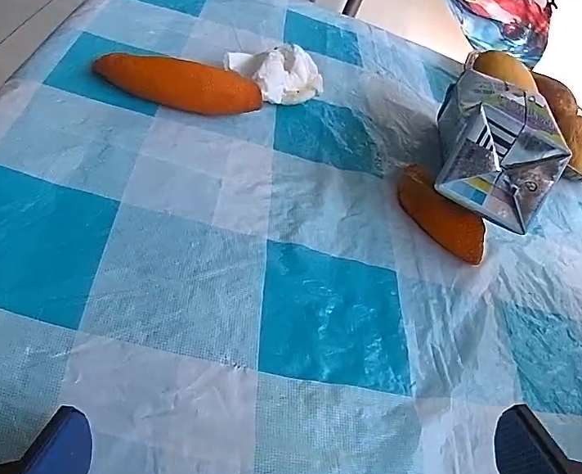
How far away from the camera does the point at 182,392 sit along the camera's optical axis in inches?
5.32

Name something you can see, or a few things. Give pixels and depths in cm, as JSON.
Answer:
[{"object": "crumpled white tissue", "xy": [285, 72], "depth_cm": 25.3}]

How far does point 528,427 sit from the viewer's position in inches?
3.61

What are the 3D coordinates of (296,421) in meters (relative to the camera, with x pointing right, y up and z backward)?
(0.002, -0.054, -0.141)

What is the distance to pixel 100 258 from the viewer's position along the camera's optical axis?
0.508ft

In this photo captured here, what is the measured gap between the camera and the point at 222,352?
149 mm

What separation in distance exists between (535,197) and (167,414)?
15.9 cm

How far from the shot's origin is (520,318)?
0.209 m

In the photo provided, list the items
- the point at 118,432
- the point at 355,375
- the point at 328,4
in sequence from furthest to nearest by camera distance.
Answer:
the point at 328,4
the point at 355,375
the point at 118,432

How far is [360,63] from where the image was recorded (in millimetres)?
319

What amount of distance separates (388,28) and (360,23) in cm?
91.5

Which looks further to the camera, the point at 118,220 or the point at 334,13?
the point at 334,13

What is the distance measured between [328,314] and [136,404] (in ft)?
0.243

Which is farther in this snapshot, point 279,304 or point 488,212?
point 488,212

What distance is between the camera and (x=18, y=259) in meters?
0.142

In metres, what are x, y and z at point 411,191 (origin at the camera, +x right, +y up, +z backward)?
(0.055, 0.021, -0.226)

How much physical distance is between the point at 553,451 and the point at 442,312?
4.46 inches

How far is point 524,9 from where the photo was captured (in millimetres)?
1043
